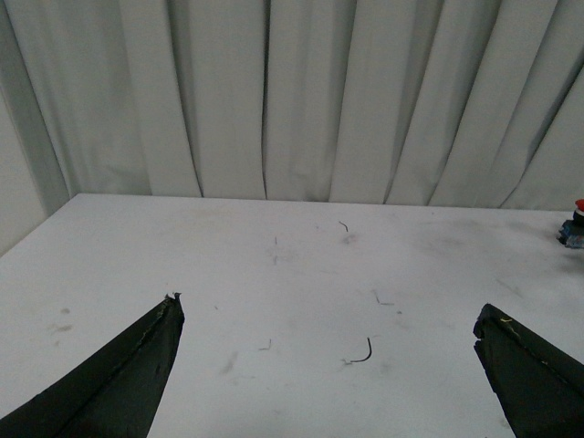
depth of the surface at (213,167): 66.0 cm.
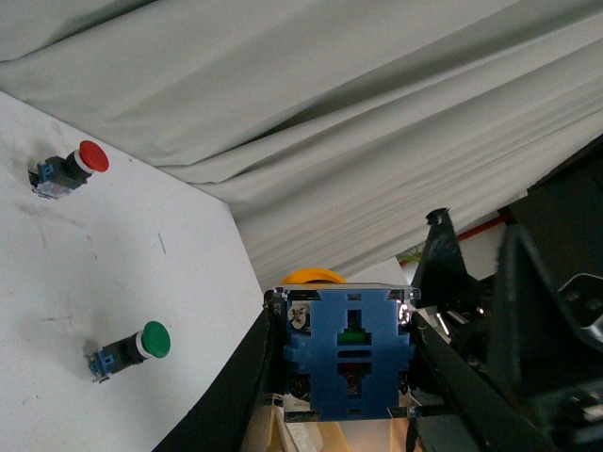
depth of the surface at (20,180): 39.6 cm.
